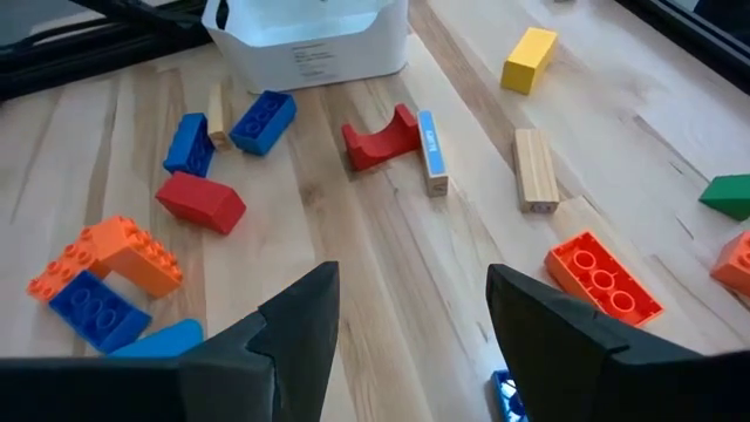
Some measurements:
(1) Trimming one side off the image so that the orange block at (x=131, y=252) is cut out, which side goes, the right or left?
A) left
B) right
Solution: A)
(2) Should a planner that only sees the left half of the picture be able to grasp the orange block at (x=131, y=252)?
A) no
B) yes
Solution: B)
(3) If I add a logo on one half, which half keeps it off the blue brick at (x=106, y=320), left or right?
A) left
B) right
Solution: B)
